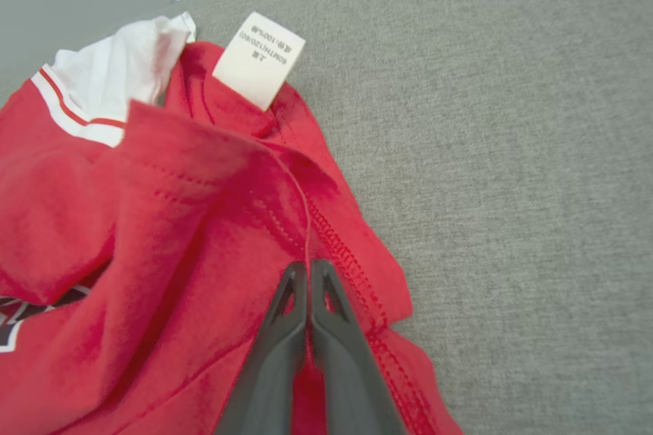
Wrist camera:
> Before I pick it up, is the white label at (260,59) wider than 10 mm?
Yes.
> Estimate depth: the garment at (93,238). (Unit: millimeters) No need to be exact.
Roughly 126 mm.
